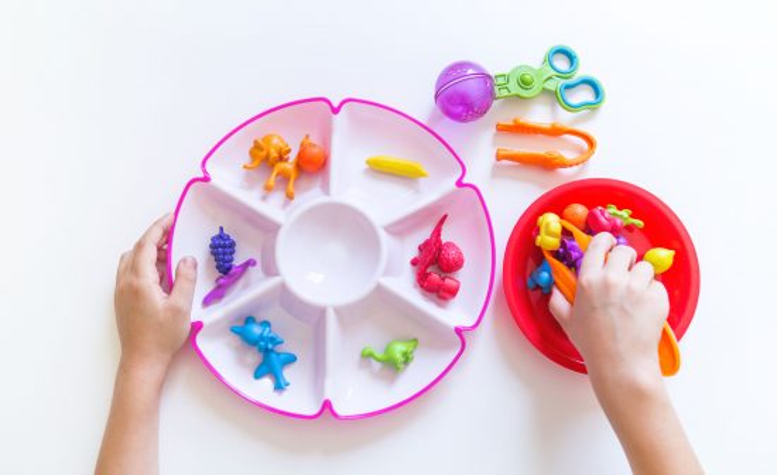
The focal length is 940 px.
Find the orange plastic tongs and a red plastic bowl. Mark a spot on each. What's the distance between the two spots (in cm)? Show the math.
Orange plastic tongs: pixel (571, 290), depth ≈ 74.9 cm
Red plastic bowl: pixel (637, 239), depth ≈ 78.8 cm
Offset in the image plane ≈ 7.5 cm
Depth offset = 78.8 - 74.9 = 3.9 cm
Total distance = sqrt(offset in the image plane^2 + depth offset^2) = sqrt(7.5^2 + 3.9^2) = 8.5 cm
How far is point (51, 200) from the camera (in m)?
0.808
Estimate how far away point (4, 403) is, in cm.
77.8
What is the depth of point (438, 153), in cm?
78.9
